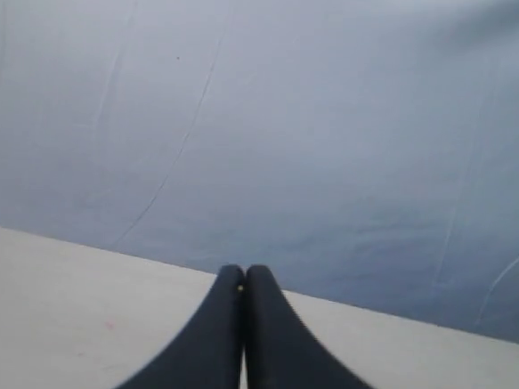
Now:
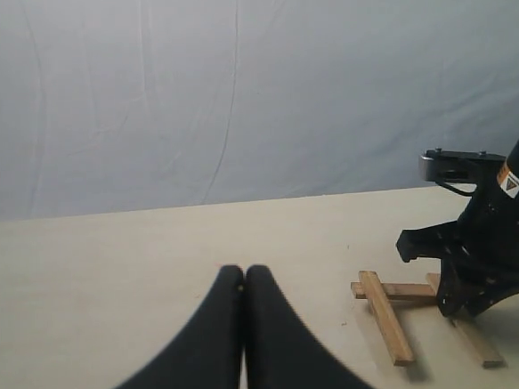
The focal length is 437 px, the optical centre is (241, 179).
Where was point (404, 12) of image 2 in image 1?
[344, 141]
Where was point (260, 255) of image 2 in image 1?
[152, 325]
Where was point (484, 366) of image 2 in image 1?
out of view
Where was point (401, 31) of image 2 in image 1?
[337, 154]
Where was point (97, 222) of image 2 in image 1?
[5, 238]
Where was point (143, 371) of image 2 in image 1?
on the gripper
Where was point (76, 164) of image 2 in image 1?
[3, 167]
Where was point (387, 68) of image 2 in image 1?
[317, 180]
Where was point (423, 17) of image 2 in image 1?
[357, 150]
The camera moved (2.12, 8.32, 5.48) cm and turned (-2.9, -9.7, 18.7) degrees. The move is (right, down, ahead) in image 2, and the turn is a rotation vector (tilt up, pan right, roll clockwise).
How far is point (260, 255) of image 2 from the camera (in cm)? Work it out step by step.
Match in image 1: (152, 325)
Lens distortion: small
With the camera's turn undone = (152, 325) rotated by (2.9, 9.7, -18.7) degrees = (273, 308)
Parallax in y = 308 - 255 = 53 px
Pixels from centre = 308 - 179 = 129 px
Depth = (focal length * move down - pixels from centre * move ahead) / parallax = (437 * 8.32 - 129 * 5.48) / 53 = (3635.84 - 706.92) / 53 = 2928.92 / 53 = 55.3 cm
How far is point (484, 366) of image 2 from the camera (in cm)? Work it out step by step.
Match in image 1: out of view, so can't triangulate
Estimated depth ~ 37.1 cm
